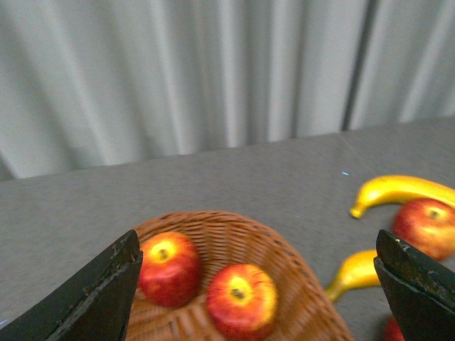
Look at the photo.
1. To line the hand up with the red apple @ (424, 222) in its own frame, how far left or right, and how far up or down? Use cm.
Move 21.6 centimetres right and 13.7 centimetres down.
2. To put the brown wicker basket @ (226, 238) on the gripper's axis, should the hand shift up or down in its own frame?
Move down.
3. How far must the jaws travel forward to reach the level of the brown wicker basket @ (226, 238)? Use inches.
6.9 inches ahead.
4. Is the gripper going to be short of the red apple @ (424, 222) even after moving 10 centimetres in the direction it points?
yes
